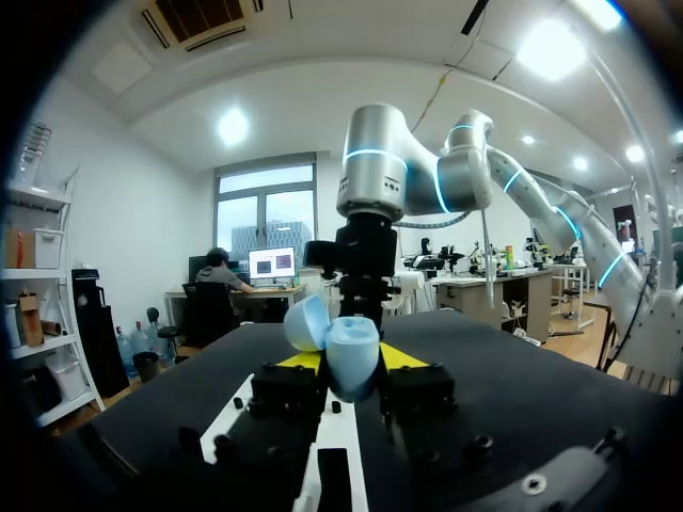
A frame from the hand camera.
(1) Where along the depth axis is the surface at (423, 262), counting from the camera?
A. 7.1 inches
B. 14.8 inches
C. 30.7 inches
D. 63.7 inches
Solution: D. 63.7 inches
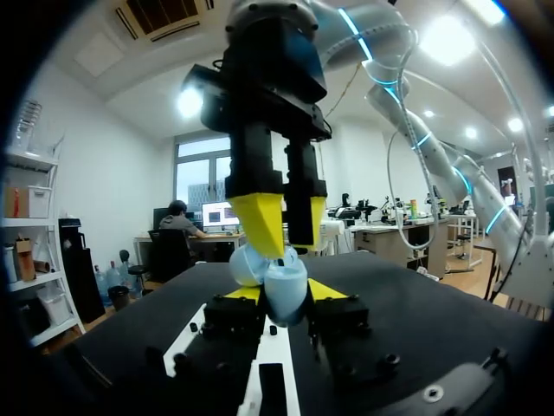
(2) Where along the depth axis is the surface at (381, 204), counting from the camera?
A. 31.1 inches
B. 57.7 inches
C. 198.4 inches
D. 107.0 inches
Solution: D. 107.0 inches
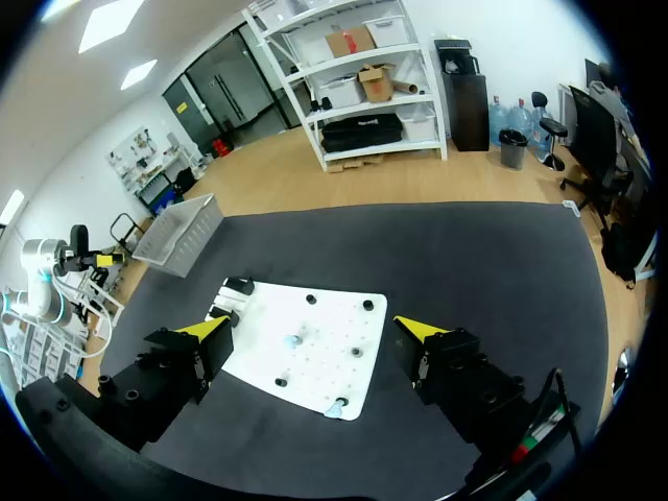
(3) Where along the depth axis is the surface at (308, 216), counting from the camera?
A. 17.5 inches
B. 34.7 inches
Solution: A. 17.5 inches
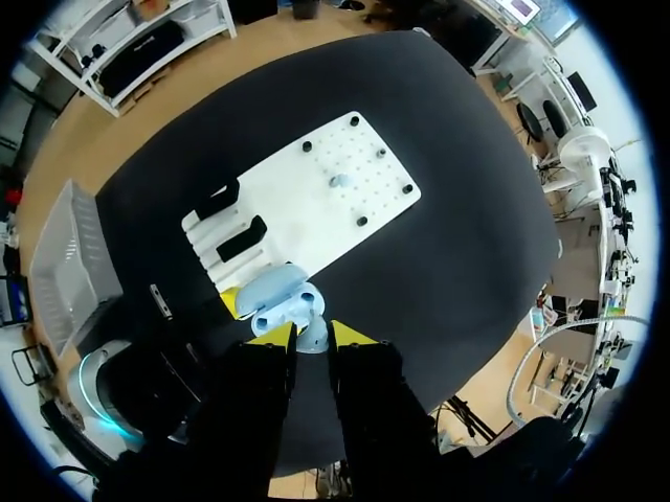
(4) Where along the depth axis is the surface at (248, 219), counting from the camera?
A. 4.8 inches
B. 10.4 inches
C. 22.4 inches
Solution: B. 10.4 inches
